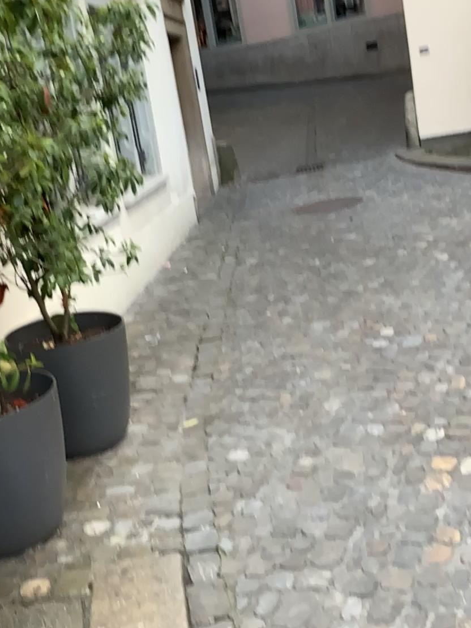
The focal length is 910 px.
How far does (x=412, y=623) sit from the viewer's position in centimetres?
253

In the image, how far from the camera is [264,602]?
8.94 ft

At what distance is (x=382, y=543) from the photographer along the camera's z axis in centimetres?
293

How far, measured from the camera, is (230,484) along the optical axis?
351 centimetres

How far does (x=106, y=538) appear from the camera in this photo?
3.23 meters

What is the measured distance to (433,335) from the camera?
468 centimetres

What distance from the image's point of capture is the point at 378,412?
12.8ft

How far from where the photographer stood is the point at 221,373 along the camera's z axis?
186 inches
